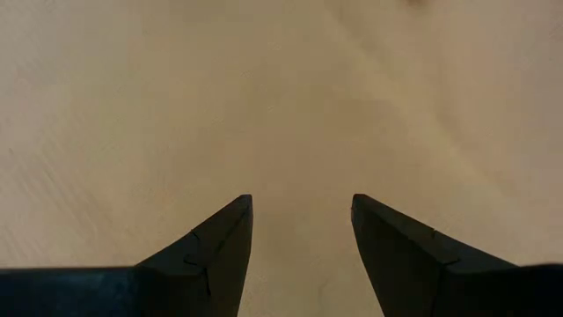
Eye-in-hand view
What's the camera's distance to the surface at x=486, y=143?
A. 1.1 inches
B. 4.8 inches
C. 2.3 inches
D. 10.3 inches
B.
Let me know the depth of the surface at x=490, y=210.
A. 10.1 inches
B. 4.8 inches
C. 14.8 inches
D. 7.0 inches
B.
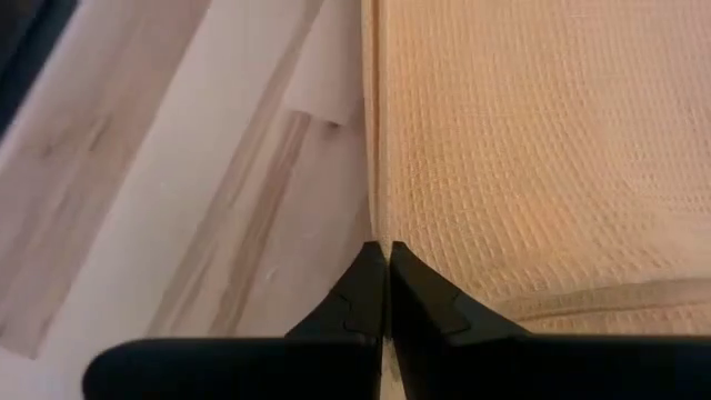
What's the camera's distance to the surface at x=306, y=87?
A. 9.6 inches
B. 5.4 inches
B.
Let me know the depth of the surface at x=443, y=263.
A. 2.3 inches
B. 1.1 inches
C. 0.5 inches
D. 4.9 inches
D.
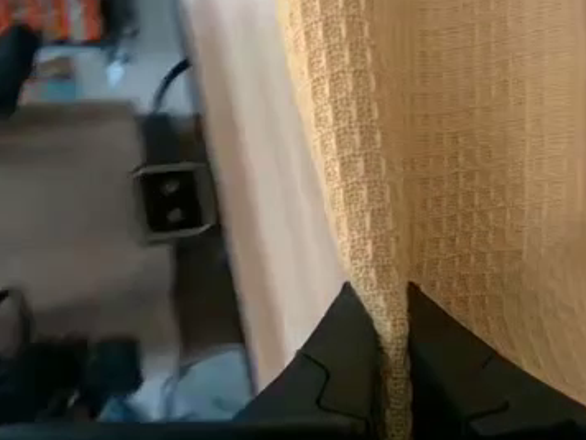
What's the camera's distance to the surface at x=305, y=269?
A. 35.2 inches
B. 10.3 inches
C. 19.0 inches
B.
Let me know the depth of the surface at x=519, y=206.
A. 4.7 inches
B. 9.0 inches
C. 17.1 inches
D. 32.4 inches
A.
